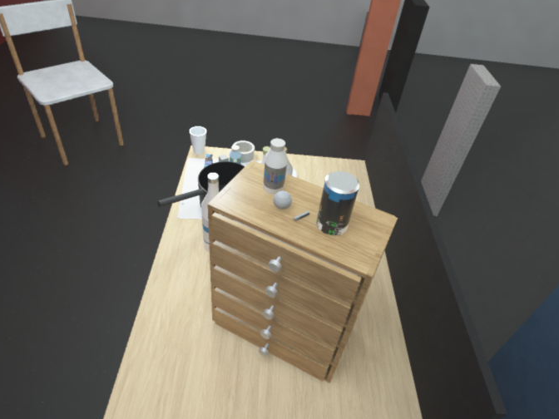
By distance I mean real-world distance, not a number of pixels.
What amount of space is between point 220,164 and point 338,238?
32.26 inches

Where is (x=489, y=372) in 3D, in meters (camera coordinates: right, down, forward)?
(0.403, 0.313, 0.783)

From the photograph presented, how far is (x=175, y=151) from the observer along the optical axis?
9.289 ft

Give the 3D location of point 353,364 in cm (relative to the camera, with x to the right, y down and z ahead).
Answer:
(20.4, 42.4, 111.9)

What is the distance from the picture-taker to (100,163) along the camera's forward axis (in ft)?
8.751

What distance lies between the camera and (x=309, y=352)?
100.7 centimetres

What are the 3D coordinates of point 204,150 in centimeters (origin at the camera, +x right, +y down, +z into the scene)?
(-32.3, -25.6, 174.0)

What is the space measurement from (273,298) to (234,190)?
264 millimetres

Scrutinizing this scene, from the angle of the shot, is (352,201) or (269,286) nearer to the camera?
(352,201)

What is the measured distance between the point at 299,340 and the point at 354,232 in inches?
12.96

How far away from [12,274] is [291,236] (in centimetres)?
180.0

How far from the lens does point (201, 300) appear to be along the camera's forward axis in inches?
48.09

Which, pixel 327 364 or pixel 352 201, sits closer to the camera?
pixel 352 201

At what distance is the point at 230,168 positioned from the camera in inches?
61.03

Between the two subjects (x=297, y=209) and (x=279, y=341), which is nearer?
(x=297, y=209)

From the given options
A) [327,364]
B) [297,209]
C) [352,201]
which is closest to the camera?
[352,201]

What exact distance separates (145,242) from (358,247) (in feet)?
5.478

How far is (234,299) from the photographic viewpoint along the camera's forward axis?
1.027m

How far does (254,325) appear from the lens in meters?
1.056

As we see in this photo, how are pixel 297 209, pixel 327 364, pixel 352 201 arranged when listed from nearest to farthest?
pixel 352 201 < pixel 297 209 < pixel 327 364

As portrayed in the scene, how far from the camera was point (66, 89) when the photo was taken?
7.945 ft

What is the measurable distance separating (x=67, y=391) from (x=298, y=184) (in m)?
1.372

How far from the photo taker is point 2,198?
2.363 m
